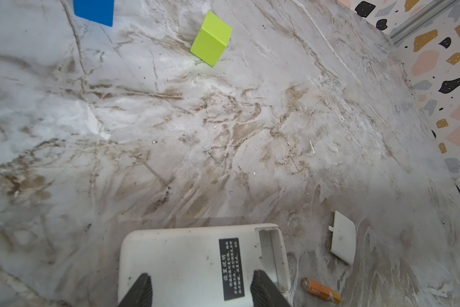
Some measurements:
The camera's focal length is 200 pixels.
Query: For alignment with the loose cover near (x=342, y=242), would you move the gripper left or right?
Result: right
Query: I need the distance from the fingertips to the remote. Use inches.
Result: 1.7 inches
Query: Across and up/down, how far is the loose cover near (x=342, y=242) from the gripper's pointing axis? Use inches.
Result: right by 6.3 inches, then down by 3.3 inches
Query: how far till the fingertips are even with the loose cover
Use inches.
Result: 4.1 inches
